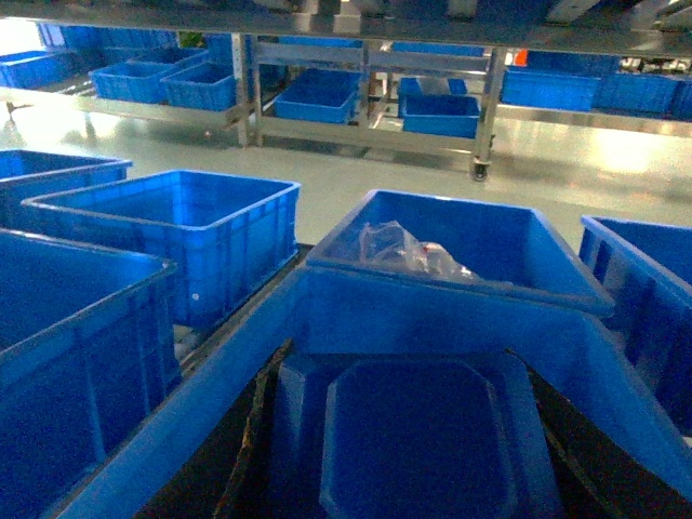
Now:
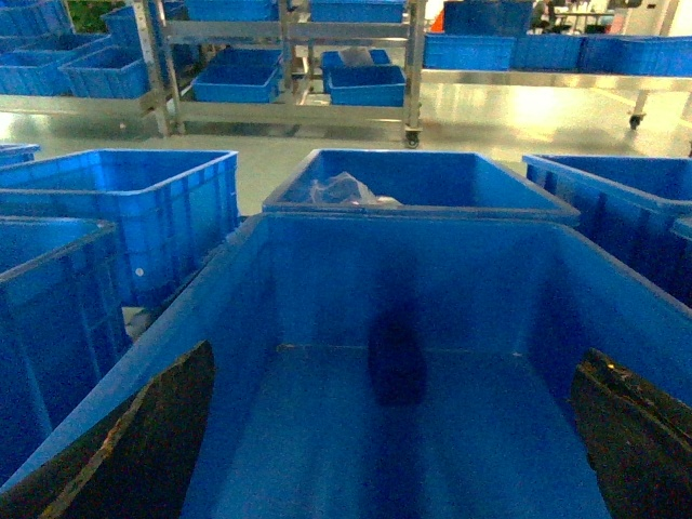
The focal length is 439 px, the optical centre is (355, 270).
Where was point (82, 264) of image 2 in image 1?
[145, 299]
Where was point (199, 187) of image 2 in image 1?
[259, 219]
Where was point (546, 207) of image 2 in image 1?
[584, 291]
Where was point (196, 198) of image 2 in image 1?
[255, 229]
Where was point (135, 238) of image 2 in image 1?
[196, 267]
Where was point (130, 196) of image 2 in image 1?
[195, 231]
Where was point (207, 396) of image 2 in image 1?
on the gripper
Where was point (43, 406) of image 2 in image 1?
[97, 421]
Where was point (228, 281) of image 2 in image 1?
[261, 338]
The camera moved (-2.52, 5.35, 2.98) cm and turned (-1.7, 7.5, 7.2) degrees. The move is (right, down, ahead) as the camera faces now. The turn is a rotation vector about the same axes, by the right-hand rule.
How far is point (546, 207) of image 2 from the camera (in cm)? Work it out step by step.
Same point in image 1: (584, 291)
Lens distortion: small
Without the rotation = (584, 291) rotated by (1.7, -7.5, -7.2) degrees = (515, 253)
Shift in y = 253 − 207 = 46 px
Pixels from centre = 253 − 270 = -17 px
Depth = (focal length × move down − pixels from centre × move ahead) / shift = (439 × 5.35 − (-17) × 2.98) / 46 = (2348.65 − (-50.66)) / 46 = 2399.31 / 46 = 52.2 cm
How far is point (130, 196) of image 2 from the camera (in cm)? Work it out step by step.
Same point in image 1: (195, 231)
Lens distortion: small
Without the rotation = (195, 231) rotated by (1.7, -7.5, -7.2) degrees = (121, 241)
Shift in y = 241 − 196 = 45 px
Pixels from centre = 241 − 270 = -29 px
Depth = (focal length × move down − pixels from centre × move ahead) / shift = (439 × 5.35 − (-29) × 2.98) / 45 = (2348.65 − (-86.42)) / 45 = 2435.07 / 45 = 54.1 cm
